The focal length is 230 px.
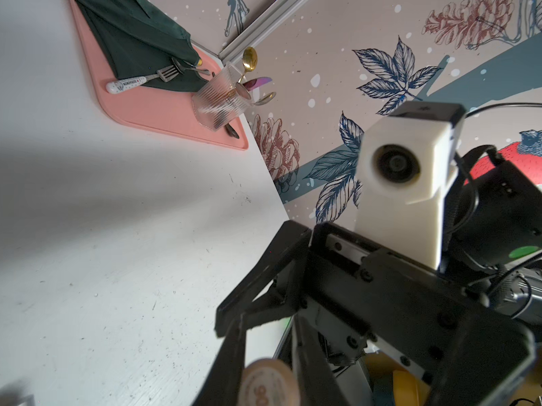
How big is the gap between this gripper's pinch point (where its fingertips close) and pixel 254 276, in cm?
3.6

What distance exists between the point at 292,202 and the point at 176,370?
0.587 meters

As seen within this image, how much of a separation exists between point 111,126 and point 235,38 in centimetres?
61.1

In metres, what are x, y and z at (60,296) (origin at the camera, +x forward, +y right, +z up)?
(0.217, -0.199, -0.083)

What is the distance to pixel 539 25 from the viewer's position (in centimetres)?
49.1

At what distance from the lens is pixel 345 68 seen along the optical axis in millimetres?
655

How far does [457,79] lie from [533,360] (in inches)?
27.20

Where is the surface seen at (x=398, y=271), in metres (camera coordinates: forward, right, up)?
(0.127, 0.071, -0.036)

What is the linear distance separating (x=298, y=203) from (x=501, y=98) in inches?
22.39

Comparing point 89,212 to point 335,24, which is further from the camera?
point 335,24

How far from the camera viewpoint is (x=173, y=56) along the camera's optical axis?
491 millimetres

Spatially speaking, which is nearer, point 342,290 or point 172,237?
point 342,290

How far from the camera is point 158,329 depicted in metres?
0.281

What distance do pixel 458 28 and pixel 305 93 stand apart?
0.391 m

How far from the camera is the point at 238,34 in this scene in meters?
0.751

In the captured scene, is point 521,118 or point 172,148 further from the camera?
point 521,118

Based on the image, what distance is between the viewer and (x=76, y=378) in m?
0.207

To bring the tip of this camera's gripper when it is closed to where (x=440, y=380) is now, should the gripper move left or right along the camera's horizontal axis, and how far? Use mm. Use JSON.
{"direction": "right", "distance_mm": 64}

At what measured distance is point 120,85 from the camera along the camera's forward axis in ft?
1.111

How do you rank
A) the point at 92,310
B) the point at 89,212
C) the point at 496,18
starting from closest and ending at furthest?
the point at 92,310 < the point at 89,212 < the point at 496,18

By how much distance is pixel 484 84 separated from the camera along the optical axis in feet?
1.788

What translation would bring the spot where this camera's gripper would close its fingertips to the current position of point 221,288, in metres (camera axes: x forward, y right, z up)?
(0.292, -0.084, -0.087)

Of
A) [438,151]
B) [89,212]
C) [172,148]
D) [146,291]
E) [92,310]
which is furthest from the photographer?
[172,148]

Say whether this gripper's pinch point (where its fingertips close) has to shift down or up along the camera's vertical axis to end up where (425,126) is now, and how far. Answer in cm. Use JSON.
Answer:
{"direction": "up", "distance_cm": 8.0}

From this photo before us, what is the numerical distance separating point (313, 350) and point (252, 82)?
0.420m

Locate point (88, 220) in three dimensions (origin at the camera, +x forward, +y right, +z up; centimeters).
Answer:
(25.7, -20.6, -1.8)

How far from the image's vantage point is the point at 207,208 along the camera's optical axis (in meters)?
0.431
